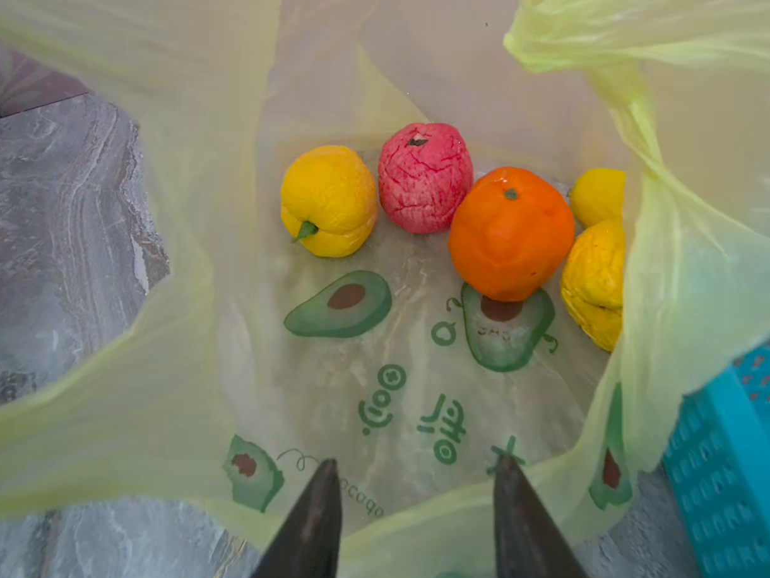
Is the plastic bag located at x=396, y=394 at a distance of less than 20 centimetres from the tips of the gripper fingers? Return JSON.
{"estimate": true}
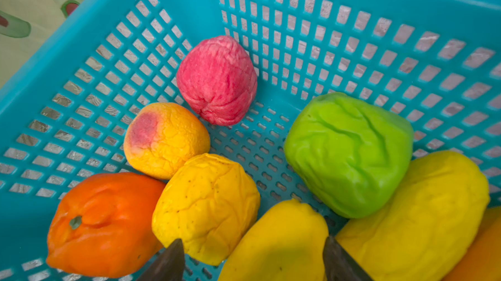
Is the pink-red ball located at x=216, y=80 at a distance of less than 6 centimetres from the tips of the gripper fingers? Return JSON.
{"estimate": false}
